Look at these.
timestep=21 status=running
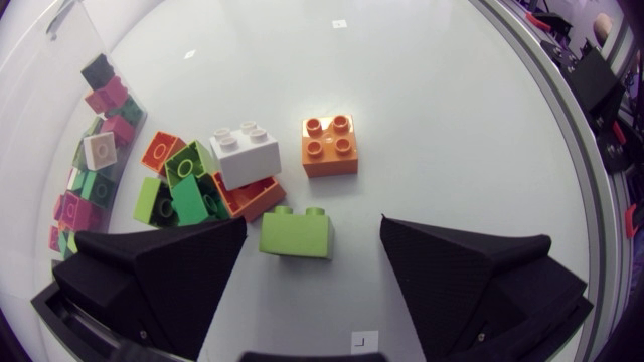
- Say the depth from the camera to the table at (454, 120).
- 145 mm
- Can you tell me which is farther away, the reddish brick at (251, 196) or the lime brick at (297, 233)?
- the reddish brick
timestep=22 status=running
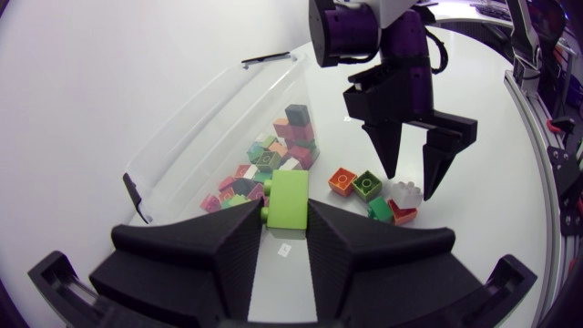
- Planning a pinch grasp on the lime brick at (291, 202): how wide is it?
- 20 mm
